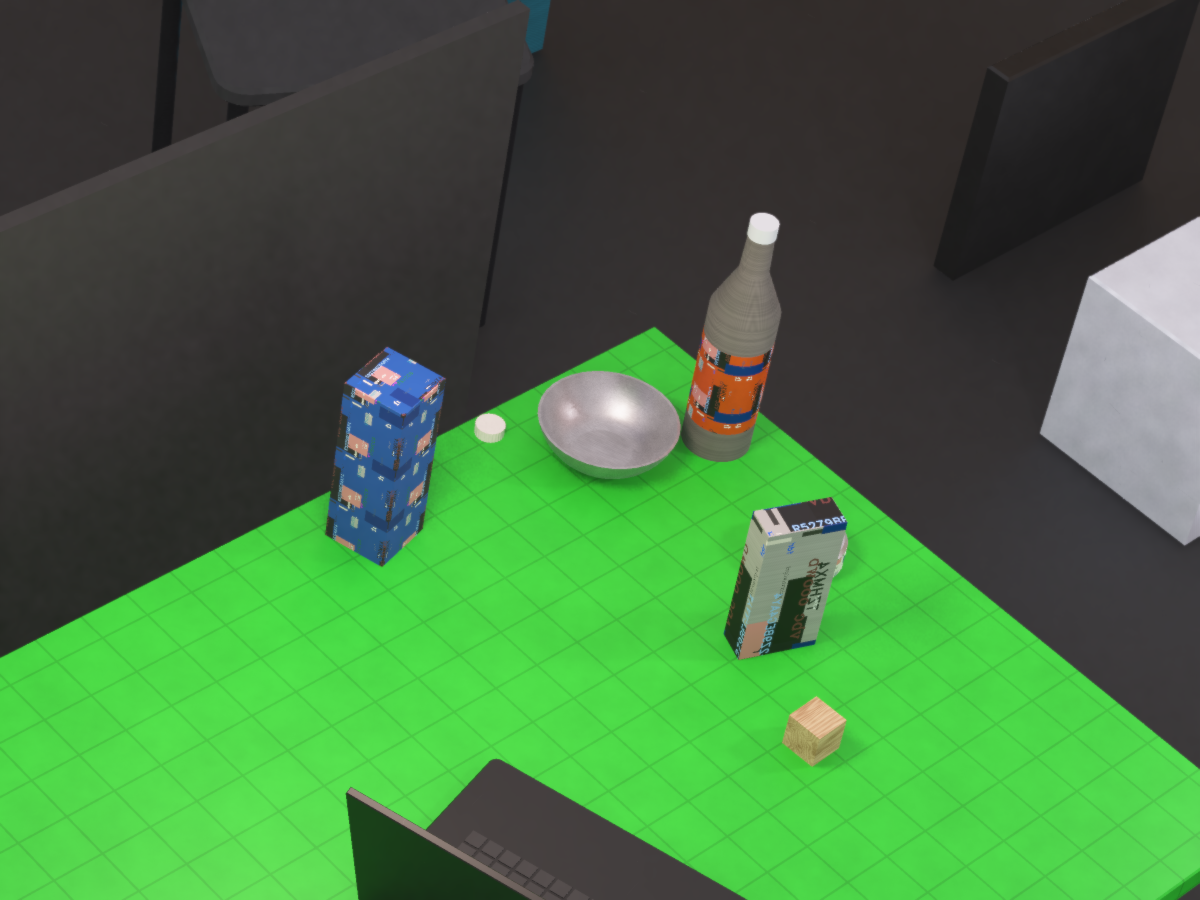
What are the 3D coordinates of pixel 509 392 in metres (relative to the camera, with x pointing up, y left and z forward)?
(0.081, 0.127, 4.891)

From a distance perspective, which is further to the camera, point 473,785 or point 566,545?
point 566,545

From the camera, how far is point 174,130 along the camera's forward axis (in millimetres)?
5213

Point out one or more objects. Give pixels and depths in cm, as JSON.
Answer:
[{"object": "bowl", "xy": [608, 424], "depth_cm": 373.8}, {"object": "box", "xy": [784, 577], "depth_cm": 344.9}]

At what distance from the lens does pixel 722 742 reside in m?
3.427

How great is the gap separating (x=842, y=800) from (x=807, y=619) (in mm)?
209

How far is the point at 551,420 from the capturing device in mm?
3702

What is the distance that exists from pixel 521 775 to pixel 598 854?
117 millimetres

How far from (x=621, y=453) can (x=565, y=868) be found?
593 mm

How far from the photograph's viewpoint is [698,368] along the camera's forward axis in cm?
367.3

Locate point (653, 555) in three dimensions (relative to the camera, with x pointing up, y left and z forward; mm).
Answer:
(-109, -55, 3607)

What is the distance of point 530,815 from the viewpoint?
330.5 centimetres

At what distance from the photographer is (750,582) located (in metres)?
3.454

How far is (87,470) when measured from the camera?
12.364 feet

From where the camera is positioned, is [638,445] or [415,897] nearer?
[415,897]

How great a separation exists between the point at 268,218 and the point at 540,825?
799 mm

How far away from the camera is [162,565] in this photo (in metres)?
3.978

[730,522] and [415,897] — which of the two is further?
[730,522]
